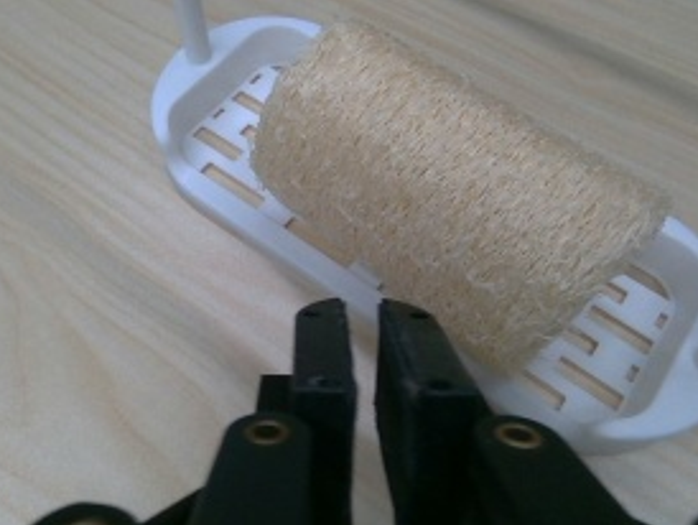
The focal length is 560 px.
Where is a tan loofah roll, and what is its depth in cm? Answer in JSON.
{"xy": [495, 220], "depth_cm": 10.5}
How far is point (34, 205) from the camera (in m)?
0.163
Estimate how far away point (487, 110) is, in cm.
11.1
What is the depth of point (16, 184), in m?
0.166
